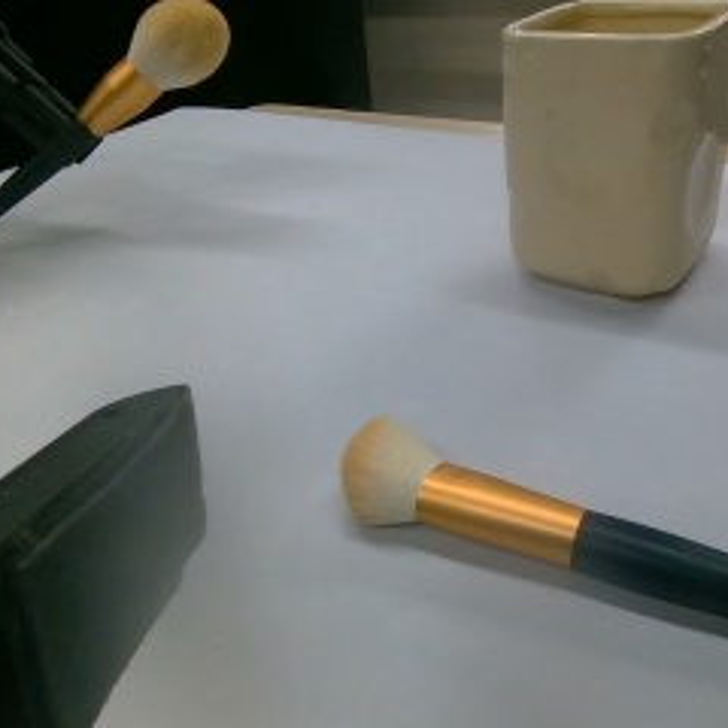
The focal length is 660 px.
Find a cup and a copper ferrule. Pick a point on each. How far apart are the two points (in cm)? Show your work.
Cup: pixel (620, 68), depth ~ 23.5 cm
Copper ferrule: pixel (477, 508), depth ~ 18.5 cm
Offset across the image ~ 15.5 cm
Depth offset = 23.5 - 18.5 = 5.0 cm
Distance = sqrt(offset across the image**2 + depth offset**2) = sqrt(15.5**2 + 5.0**2) = 16.3 cm
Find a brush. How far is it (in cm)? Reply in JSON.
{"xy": [404, 489], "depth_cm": 19.1}
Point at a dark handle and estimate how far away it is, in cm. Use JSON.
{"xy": [629, 553], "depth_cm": 17.0}
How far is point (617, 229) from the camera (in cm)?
27.0
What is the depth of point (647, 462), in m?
0.212
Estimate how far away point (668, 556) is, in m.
0.167
